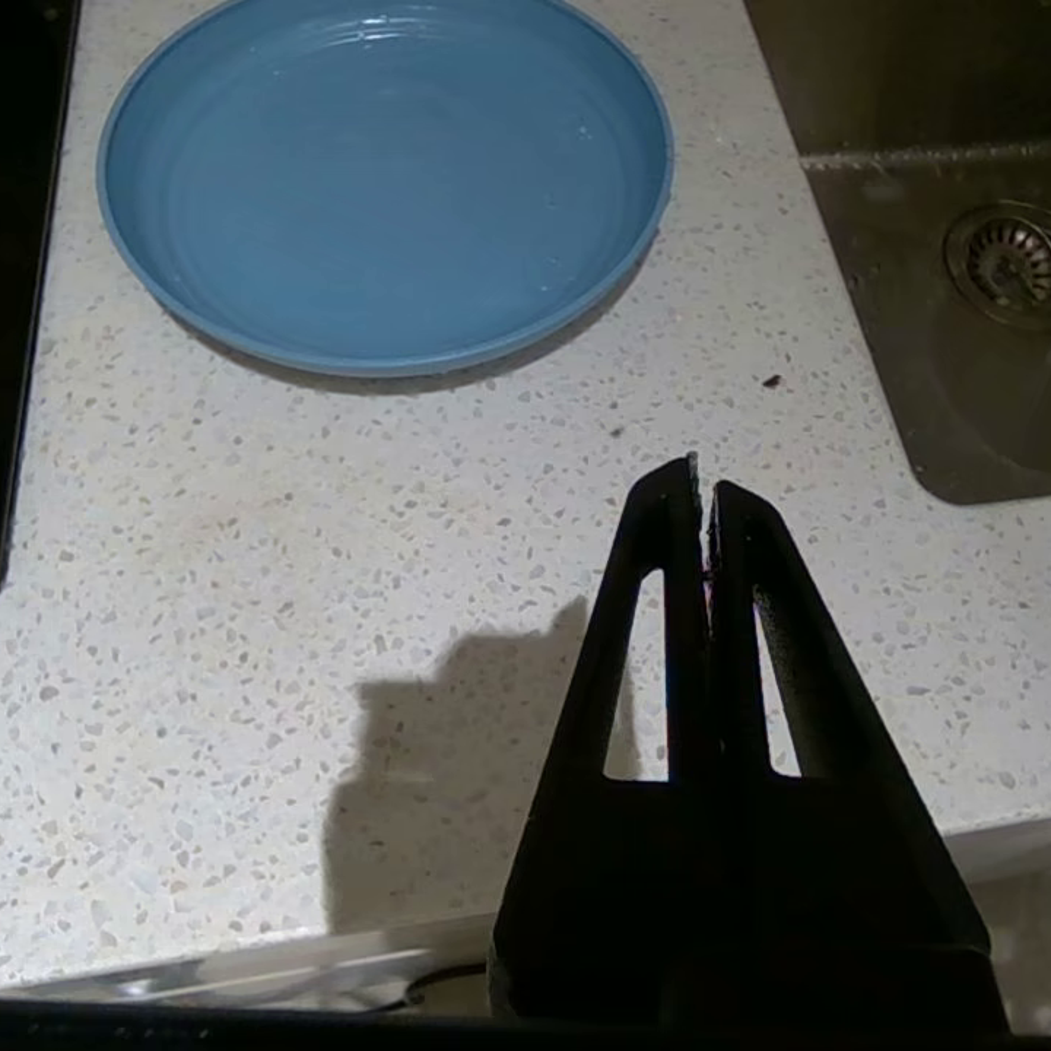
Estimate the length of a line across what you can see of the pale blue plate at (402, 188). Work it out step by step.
Real size ≈ 19.8 cm
Edges: (98, 188), (669, 188)
Apparent size = 669 - 98 = 571 px
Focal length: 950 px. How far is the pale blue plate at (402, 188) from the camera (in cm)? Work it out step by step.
Distance = focal length * real size / apparent size = 950 * 19.8 / 571 = 32.9 cm
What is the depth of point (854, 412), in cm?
33.5
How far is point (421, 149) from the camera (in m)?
0.371
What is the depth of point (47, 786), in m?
0.261
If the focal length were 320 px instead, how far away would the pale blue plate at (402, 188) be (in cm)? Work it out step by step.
Distance = focal length * real size / apparent size = 320 * 19.8 / 571 = 11.1 cm
